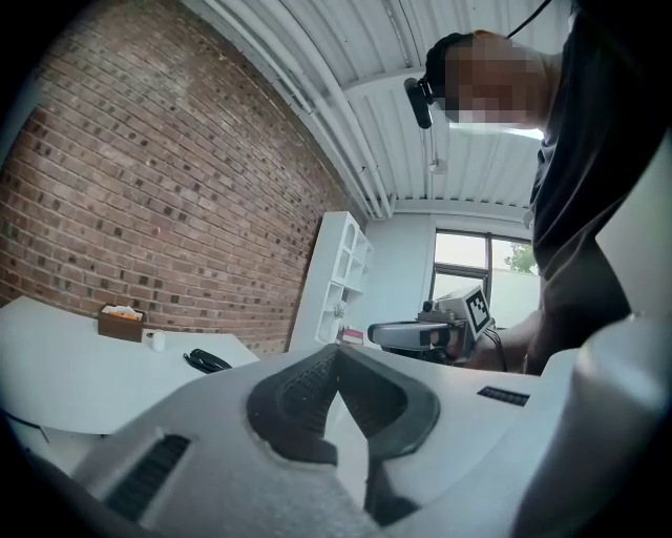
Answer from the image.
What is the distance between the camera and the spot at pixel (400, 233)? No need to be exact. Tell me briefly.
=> The distance between the lens and the spot at pixel (400, 233) is 94 in.
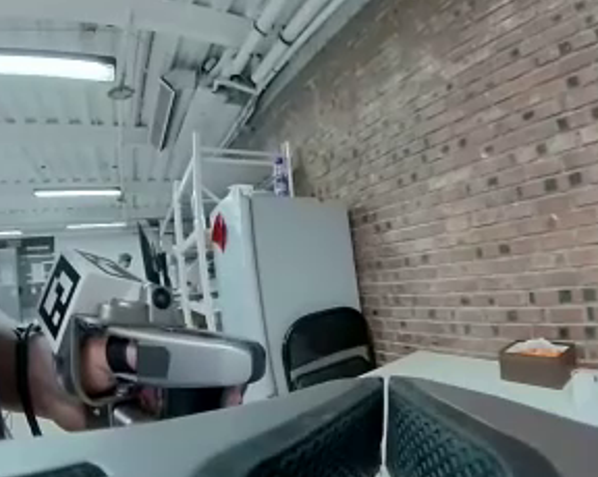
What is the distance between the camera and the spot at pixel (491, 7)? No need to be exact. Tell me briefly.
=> The distance between the lens and the spot at pixel (491, 7) is 33 in.
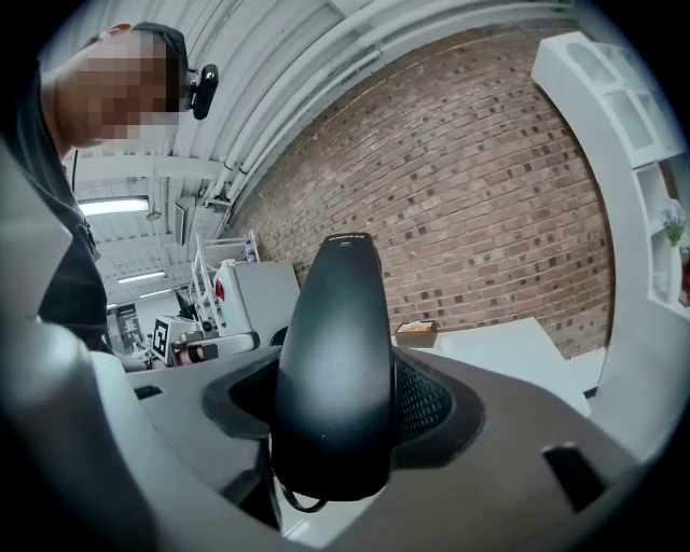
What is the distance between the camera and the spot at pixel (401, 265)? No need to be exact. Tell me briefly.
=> The distance between the lens and the spot at pixel (401, 265) is 36 in.
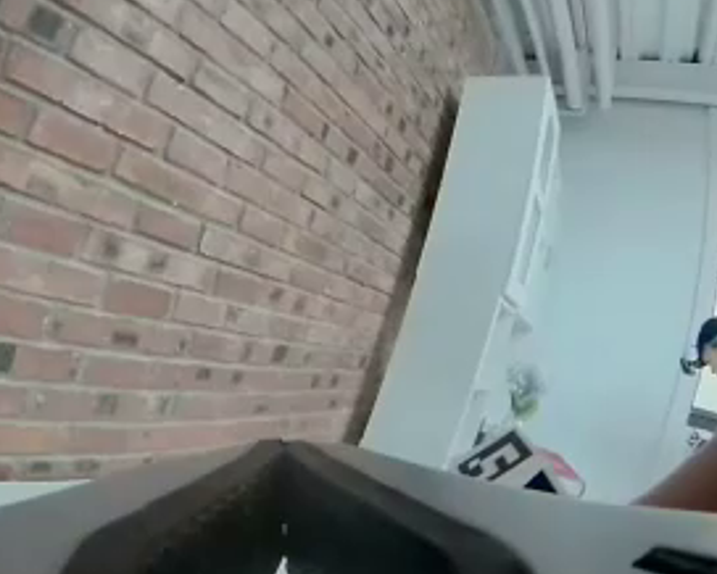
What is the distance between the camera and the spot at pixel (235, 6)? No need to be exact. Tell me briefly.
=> The distance between the lens and the spot at pixel (235, 6) is 21 in.
